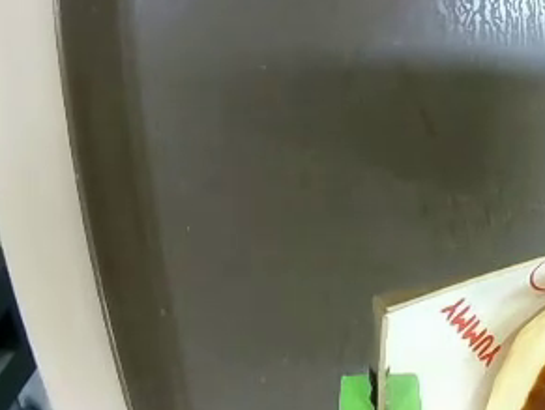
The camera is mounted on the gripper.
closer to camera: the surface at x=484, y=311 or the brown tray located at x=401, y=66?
surface at x=484, y=311
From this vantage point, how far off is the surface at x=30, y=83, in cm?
31.1
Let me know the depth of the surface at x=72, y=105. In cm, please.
27.9
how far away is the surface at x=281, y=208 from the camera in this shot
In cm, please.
30.8
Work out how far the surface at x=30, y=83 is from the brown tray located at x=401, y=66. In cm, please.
17.5
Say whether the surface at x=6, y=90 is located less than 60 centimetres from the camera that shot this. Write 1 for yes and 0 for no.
1
